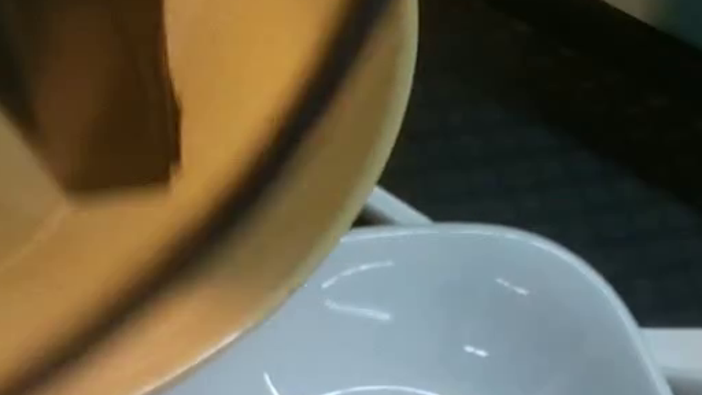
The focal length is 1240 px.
Q: What depth would a depth sensor at the camera report for pixel column 627, row 191 in inches? Number only.
A: 14.0
Q: What is the direct line distance between pixel column 373, row 28 and pixel column 627, row 191 in inches? Number only.
A: 5.1
Q: How far away from the viewer does pixel column 373, row 28 sit in inches? Number only.
A: 10.1
